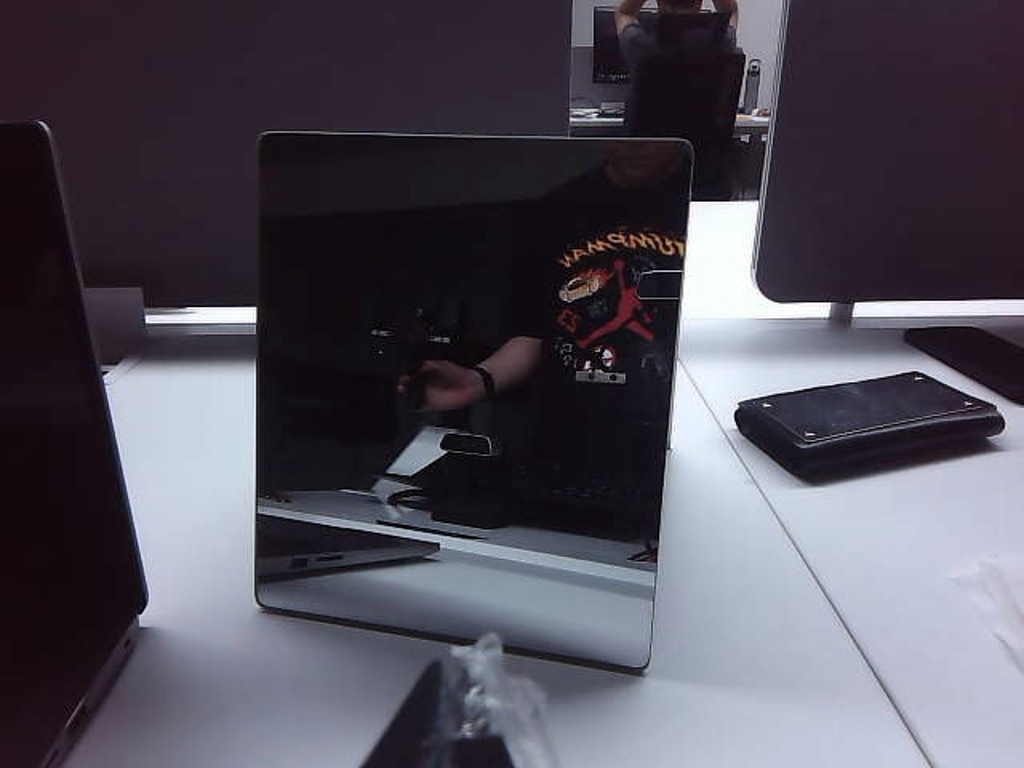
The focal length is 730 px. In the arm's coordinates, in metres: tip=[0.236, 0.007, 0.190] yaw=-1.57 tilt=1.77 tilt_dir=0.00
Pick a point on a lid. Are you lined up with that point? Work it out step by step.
Lid: pixel (56, 402)
Spot straight below the gripper: below the image
Gap right in the image ~ -0.181 m
Gap up in the image ~ 0.190 m
Image right, in the arm's axes = (cos(yaw), sin(yaw)) = (cos(-1.57), sin(-1.57)) = (0.001, -1.000)
Image up, in the arm's axes = (-sin(yaw), cos(yaw)) = (1.000, 0.001)
Move = gap right * image right + gap up * image up = -0.181 * (0.001, -1.000) + 0.190 * (1.000, 0.001) = (0.190, 0.181) m
New position = tip + move = (0.236, 0.007) + (0.190, 0.181) = (0.426, 0.188) m
Length of the move = sqrt(0.190**2 + 0.181**2) = 0.262 m
Lined up (within 0.02 m)? 0.262 >= 0.02, so no
